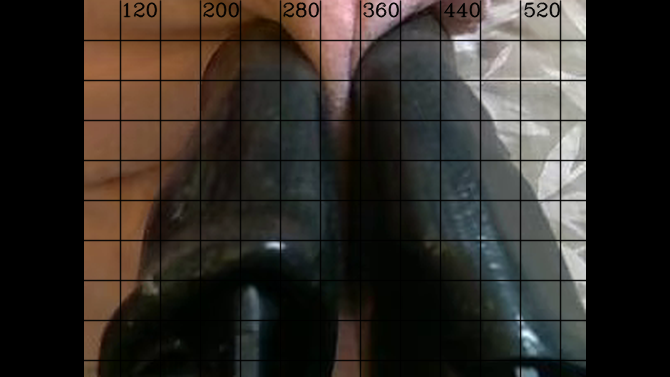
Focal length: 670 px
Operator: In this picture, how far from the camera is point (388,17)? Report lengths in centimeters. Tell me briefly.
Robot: Close to 7.2 cm.
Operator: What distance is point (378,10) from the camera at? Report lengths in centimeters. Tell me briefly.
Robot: Looks like 7.1 cm.
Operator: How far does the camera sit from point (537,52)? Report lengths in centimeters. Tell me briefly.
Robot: Point (537,52) sits about 29.8 cm away.
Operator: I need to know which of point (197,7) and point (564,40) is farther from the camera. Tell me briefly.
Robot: Point (564,40) is more distant.
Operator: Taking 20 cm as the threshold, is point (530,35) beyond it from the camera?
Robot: Yes
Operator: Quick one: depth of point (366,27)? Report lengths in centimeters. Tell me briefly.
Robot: Roughly 7.0 cm from the viewpoint.
